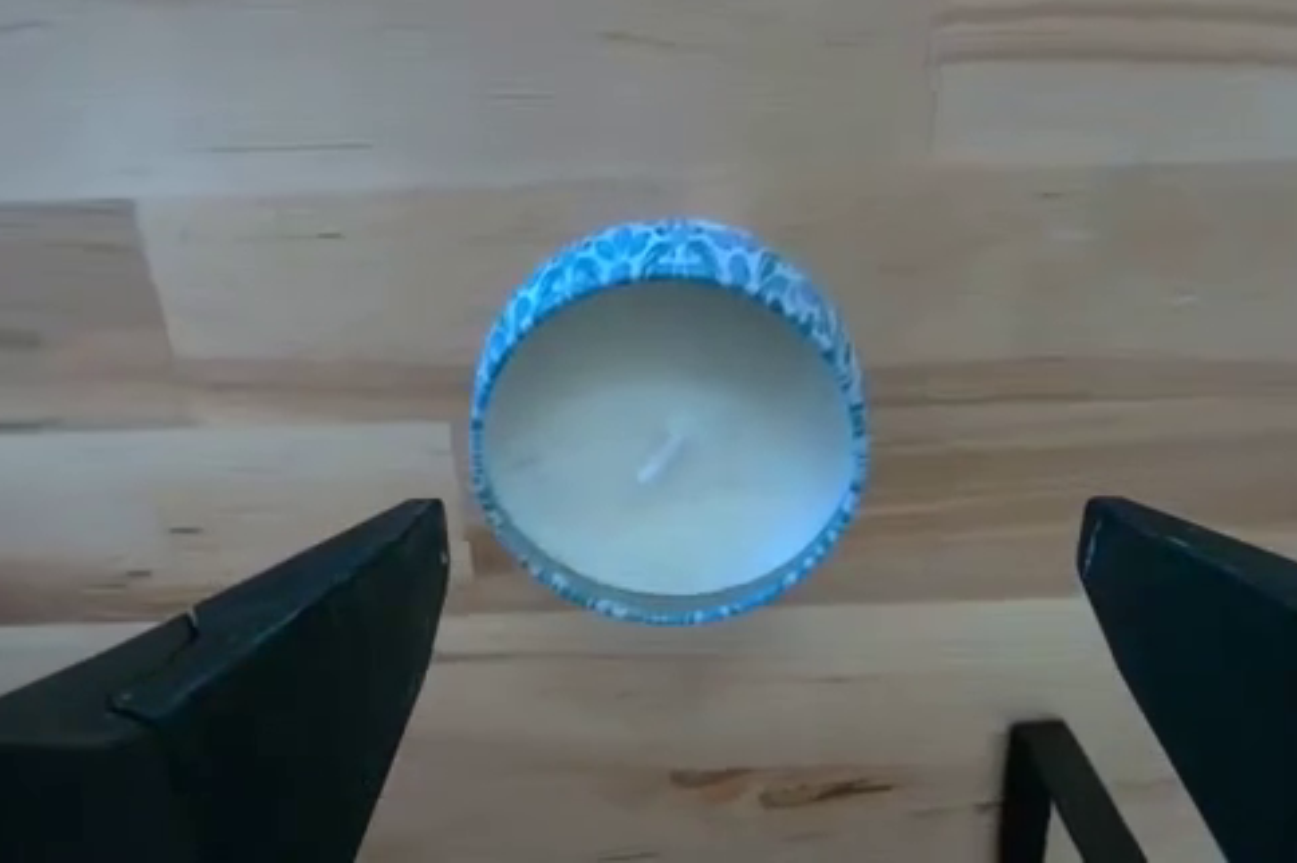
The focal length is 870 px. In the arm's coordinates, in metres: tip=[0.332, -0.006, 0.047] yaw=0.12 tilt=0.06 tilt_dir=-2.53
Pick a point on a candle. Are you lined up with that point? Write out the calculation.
Candle: at (663, 422)
Spot straight below the gripper: (777, 426)
Gap right in the picture ≈ -0.018 m
Gap up in the picture ≈ 0.000 m
Picture right, in the arm's axes = (cos(yaw), sin(yaw)) = (cos(0.12), sin(0.12)) = (0.993, 0.120)
Picture up, in the arm's axes = (-sin(yaw), cos(yaw)) = (-0.120, 0.993)
Move = gap right × picture right + gap up × picture up = -0.018 × (0.993, 0.120) + 0.000 × (-0.120, 0.993) = (-0.018, -0.002) m
New position = tip + move = (0.332, -0.006) + (-0.018, -0.002) = (0.314, -0.008) m
Length of the move = √((-0.018)² + (-0.002)²) = 0.018 m
Lined up (within 0.02 m)? 0.018 < 0.02, so yes
